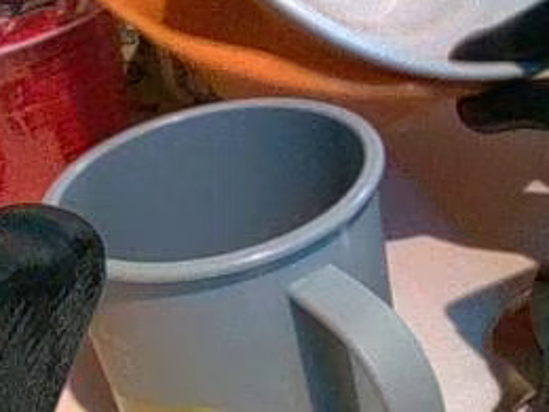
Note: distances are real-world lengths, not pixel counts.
The Euclidean distance from point (303,89) to point (49,153) measures 14.9 cm.
The camera is separated from point (3,362) by 7.4 cm.
From point (191,60) to point (317,1) it is 5.7 cm.
Along the camera's viewing axis, point (410,13) is 29.4 cm out.
The picture puts point (303,89) at a depth of 24.4 cm.
Point (36,108) lies at roughly 34.1 cm from the camera.
Of the pair point (317,1) and point (49,153), the one farther out is point (49,153).
Point (191,60) sits 25.5 cm from the camera.
